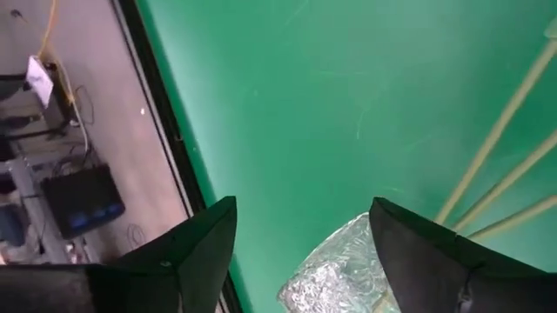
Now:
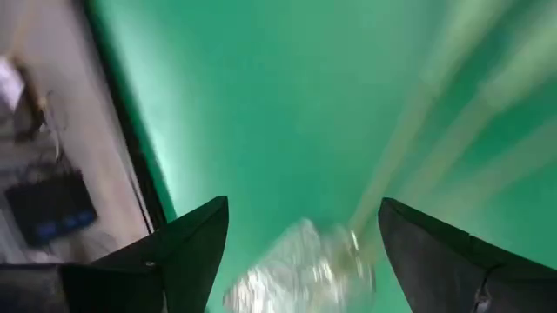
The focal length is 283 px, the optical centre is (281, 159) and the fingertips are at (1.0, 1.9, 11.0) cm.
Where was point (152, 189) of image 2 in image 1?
[193, 178]
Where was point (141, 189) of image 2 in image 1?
[181, 177]
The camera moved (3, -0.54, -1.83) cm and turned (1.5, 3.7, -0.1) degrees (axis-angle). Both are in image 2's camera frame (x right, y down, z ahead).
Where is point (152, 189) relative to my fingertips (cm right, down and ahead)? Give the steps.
Match in image 1: (193, 178)
Lens distortion: small
Corrected for the turn = (193, 178) rotated by (-1.5, -3.7, 0.1) degrees = (172, 186)
Disparity in x = 172 − 152 = 20 px
Pixels from centre = 172 − 281 = -109 px
Depth = (focal length × move right − pixels from centre × move ahead) / disparity = (283 × 3 − (-109) × (-1.83)) / 20 = (849 − 199.47) / 20 = 649.53 / 20 = 32.5 cm
Right of the camera ≈ -14.9 cm
Down from the camera ≈ 3.6 cm
Offset = (right, down, depth) − fingertips = (-14.9, 3.6, 32.5) − (1.0, 1.9, 11.0) = (-15.9, 1.7, 21.5) cm
If I closed now, would that point be between the fingertips? no
